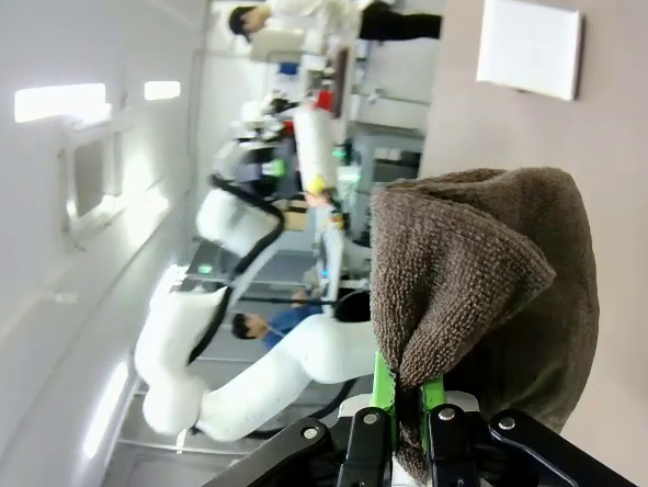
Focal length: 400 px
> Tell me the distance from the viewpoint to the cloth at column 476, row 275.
11.0 centimeters
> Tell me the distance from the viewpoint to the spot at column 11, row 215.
171.8 centimeters
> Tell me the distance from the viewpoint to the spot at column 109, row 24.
247.8 centimeters
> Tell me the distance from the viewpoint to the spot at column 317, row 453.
9.1 centimeters
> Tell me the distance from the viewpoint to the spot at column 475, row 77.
59.9 centimeters
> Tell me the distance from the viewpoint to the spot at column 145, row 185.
379.8 centimeters
